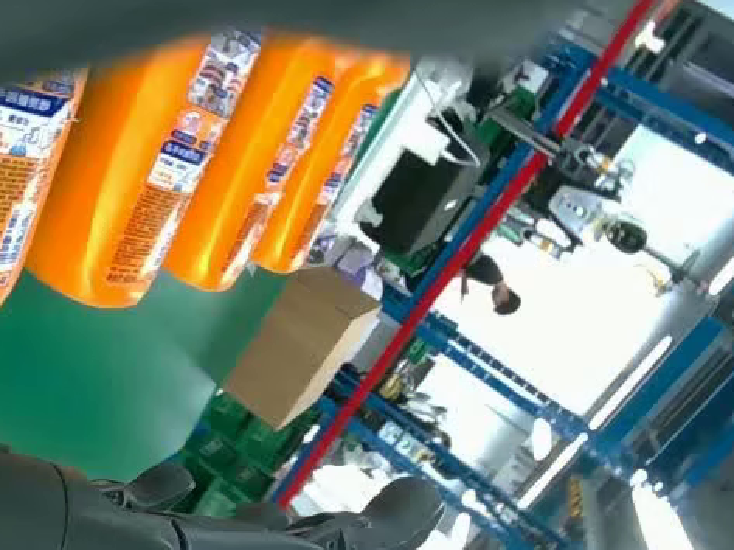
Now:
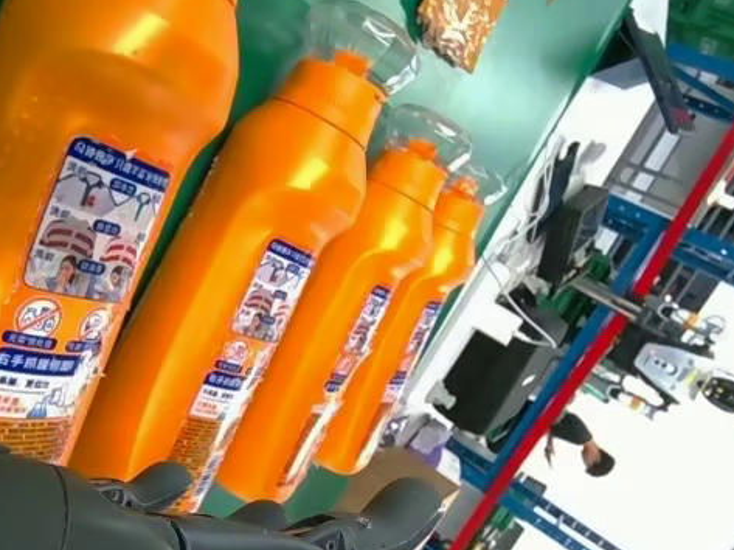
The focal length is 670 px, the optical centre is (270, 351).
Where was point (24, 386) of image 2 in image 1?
[6, 120]
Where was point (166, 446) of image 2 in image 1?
[125, 214]
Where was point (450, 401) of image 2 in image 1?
[377, 220]
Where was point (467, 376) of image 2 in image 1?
[394, 195]
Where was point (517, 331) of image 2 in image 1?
[444, 151]
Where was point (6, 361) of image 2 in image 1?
out of view
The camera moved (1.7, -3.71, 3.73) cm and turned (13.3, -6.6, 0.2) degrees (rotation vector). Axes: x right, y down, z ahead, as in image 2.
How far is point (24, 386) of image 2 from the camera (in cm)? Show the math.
Same point in image 1: (6, 120)
Lens distortion: small
Corrected for the turn = (6, 120) rotated by (-13.3, 6.6, -0.2) degrees = (102, 290)
Shift in y = 290 - 386 = -96 px
Pixels from centre = 290 - 351 = -61 px
Depth = (focal length * move down - pixels from centre * move ahead) / shift = (670 * (-3.71) - (-61) * 3.73) / (-96) = (-2485.7 - (-227.53)) / (-96) = -2258.17 / (-96) = 23.5 cm
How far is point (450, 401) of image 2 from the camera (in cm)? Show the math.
Same point in image 1: (377, 220)
Lens distortion: small
Corrected for the turn = (377, 220) rotated by (-13.3, 6.6, -0.2) degrees = (455, 376)
Shift in y = 376 - 401 = -25 px
Pixels from centre = 376 - 351 = 25 px
Depth = (focal length * move down - pixels from centre * move ahead) / shift = (670 * (-3.71) - 25 * 3.73) / (-25) = (-2485.7 - 93.25) / (-25) = -2578.95 / (-25) = 103.2 cm
